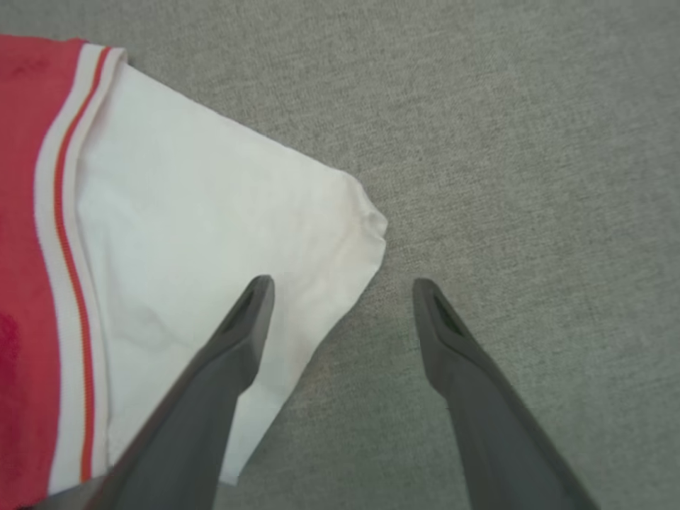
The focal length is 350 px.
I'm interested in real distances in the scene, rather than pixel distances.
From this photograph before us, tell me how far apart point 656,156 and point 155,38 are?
0.616ft

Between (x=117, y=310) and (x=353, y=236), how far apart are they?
0.281 feet

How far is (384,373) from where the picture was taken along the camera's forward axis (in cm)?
11.6

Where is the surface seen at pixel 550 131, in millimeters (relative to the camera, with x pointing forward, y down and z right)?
(122, -43, 73)

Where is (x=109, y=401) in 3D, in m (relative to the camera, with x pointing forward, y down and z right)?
(0.115, 0.050, -0.079)

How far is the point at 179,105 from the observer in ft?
0.402

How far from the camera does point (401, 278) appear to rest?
118 mm

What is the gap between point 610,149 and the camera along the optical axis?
4.74 inches

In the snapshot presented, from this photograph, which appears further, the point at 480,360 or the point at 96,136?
the point at 96,136

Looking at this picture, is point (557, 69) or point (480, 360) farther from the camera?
point (557, 69)

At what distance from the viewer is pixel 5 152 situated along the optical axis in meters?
0.116

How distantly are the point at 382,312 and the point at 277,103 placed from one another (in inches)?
3.28

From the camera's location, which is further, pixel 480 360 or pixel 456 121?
pixel 456 121

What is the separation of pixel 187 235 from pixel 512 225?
0.111 metres

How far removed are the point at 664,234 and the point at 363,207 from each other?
0.102m

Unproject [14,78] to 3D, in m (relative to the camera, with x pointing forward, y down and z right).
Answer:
(0.120, -0.066, -0.121)

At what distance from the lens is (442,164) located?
0.121 metres

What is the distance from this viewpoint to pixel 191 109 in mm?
123

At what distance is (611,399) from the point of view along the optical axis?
0.375ft

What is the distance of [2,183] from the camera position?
115 mm
